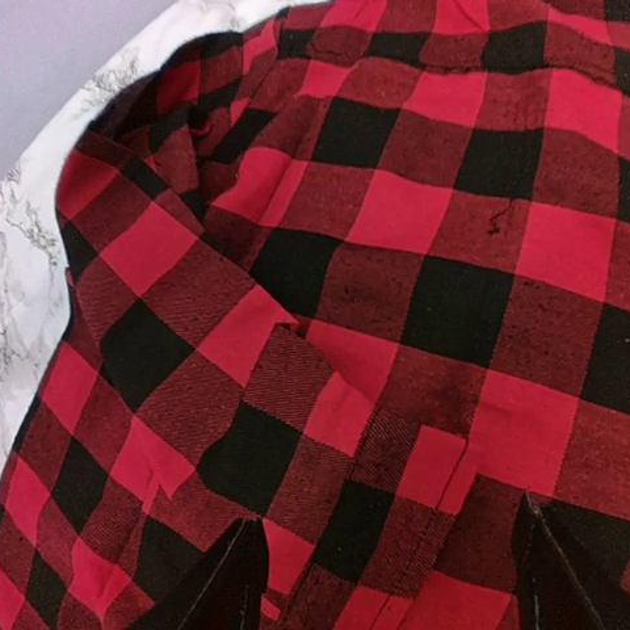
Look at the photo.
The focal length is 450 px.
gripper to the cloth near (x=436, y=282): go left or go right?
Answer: I'm going with right.
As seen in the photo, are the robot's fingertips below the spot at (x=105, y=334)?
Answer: Yes.
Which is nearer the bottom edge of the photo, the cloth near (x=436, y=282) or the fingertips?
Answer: The fingertips are closer to the bottom edge than the cloth near (x=436, y=282).
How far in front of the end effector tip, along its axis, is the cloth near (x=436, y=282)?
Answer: The cloth near (x=436, y=282) is 0.112 m ahead.
